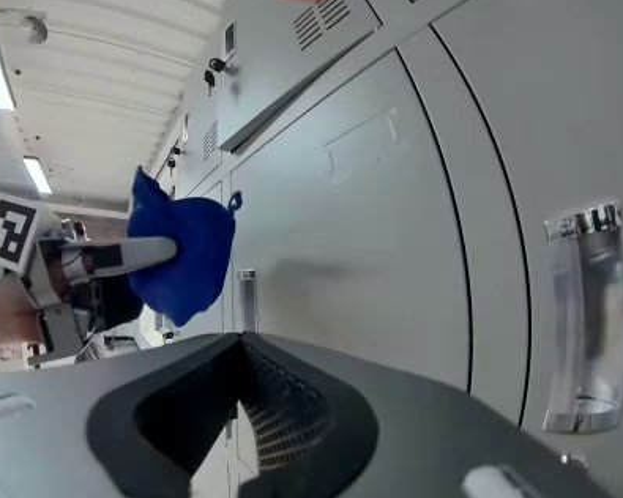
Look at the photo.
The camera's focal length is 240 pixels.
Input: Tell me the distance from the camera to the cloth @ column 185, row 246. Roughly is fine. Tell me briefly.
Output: Depth: 8 inches.
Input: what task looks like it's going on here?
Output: it looks like a robot is wiping down the front of some grey metal lockers with a blue cloth.
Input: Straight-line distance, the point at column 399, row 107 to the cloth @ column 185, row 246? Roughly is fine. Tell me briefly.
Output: About 8 inches.
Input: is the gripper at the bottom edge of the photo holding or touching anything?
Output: no, the gripper at the bottom edge looks empty and doesn't seem to be holding anything.
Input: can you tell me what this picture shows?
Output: a wrist camera view, turned sideways, of grey metal lockers with keys and shiny handles, with another robot gripper holding a blue cloth on the left.
